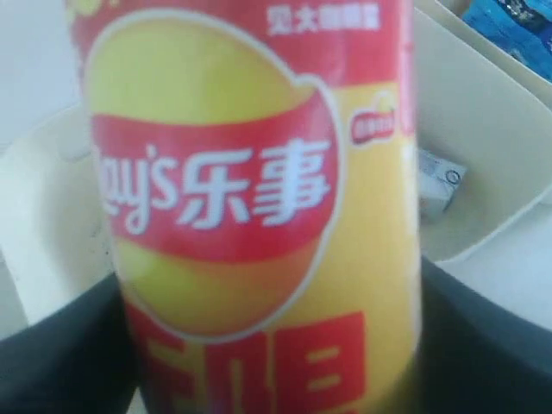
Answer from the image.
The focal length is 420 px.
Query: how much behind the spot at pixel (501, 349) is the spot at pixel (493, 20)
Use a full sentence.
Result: Taking the spot at pixel (501, 349) as the reference, the spot at pixel (493, 20) is farther away by 31.7 centimetres.
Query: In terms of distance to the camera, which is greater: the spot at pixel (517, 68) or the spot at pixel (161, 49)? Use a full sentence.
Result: From the camera's viewpoint, the farther of the spot at pixel (517, 68) and the spot at pixel (161, 49) is the spot at pixel (517, 68).
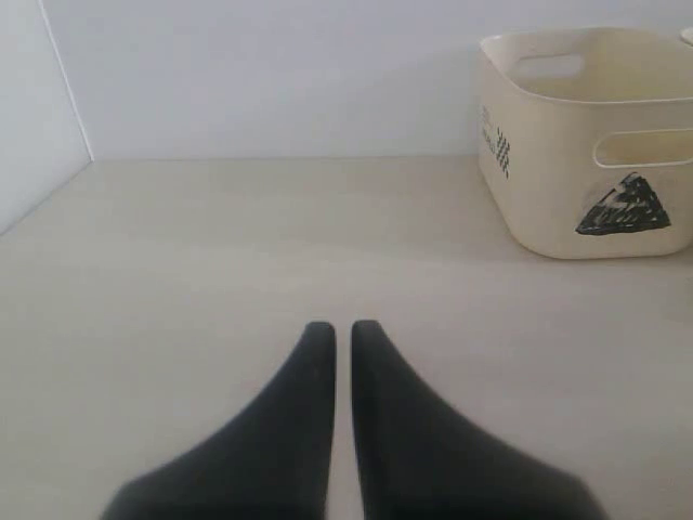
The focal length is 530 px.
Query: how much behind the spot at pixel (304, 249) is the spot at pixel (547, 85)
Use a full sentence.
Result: Taking the spot at pixel (304, 249) as the reference, the spot at pixel (547, 85) is farther away by 10.8 centimetres.
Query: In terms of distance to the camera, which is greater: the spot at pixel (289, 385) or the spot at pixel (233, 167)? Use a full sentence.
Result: From the camera's viewpoint, the farther of the spot at pixel (289, 385) and the spot at pixel (233, 167) is the spot at pixel (233, 167).
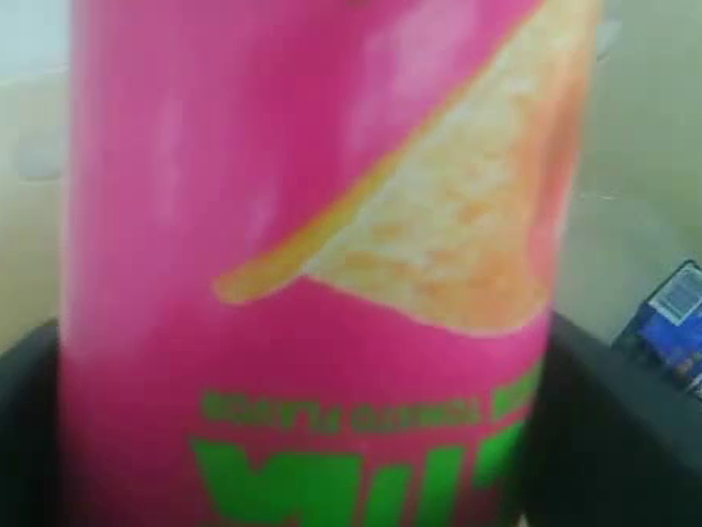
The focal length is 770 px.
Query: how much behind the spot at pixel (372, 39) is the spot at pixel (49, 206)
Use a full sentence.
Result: Taking the spot at pixel (372, 39) as the reference, the spot at pixel (49, 206) is farther away by 22.0 centimetres.
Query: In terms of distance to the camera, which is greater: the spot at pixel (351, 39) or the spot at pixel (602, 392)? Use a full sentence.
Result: From the camera's viewpoint, the farther of the spot at pixel (351, 39) and the spot at pixel (602, 392) is the spot at pixel (602, 392).
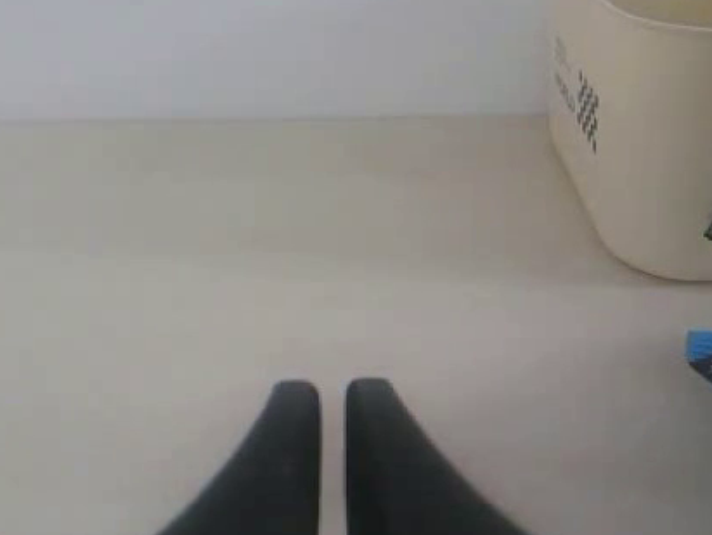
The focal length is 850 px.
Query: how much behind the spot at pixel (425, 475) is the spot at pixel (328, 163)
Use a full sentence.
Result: Taking the spot at pixel (425, 475) as the reference, the spot at pixel (328, 163) is farther away by 51.5 centimetres.
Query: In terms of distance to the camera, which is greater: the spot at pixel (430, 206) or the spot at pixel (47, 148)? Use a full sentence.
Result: From the camera's viewpoint, the farther of the spot at pixel (430, 206) and the spot at pixel (47, 148) is the spot at pixel (47, 148).
